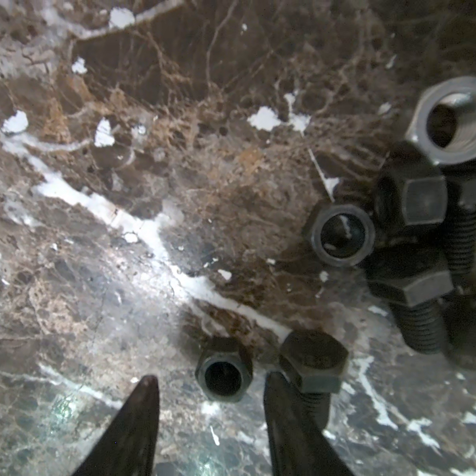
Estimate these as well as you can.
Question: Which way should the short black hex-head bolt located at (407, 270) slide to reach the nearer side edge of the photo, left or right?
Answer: right

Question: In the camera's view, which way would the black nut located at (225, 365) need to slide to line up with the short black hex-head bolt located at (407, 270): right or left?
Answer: right

